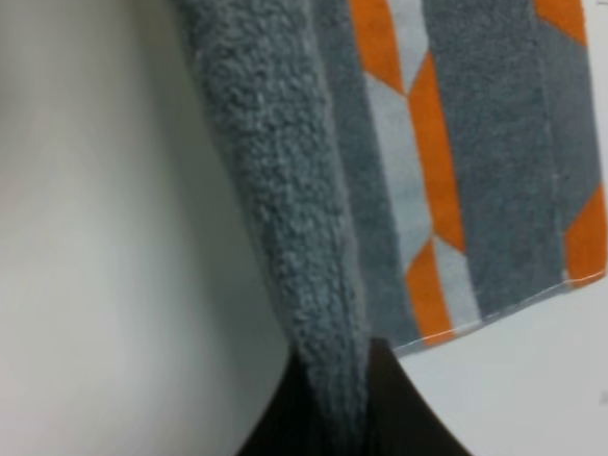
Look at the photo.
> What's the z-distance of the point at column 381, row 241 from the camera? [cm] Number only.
23.1
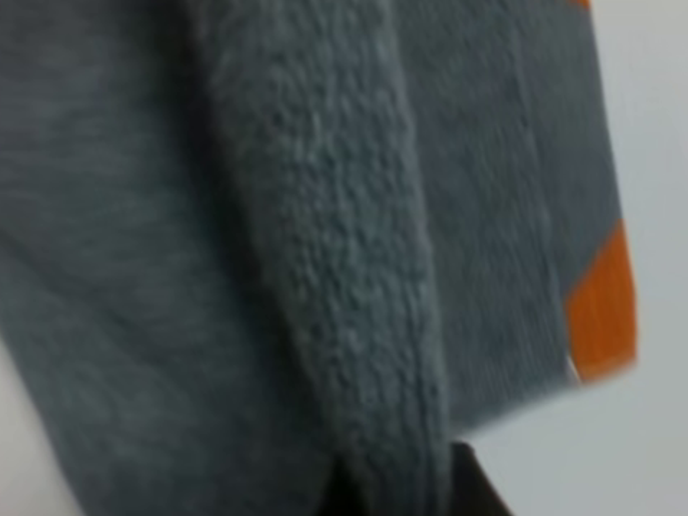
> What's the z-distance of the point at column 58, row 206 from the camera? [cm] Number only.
20.8
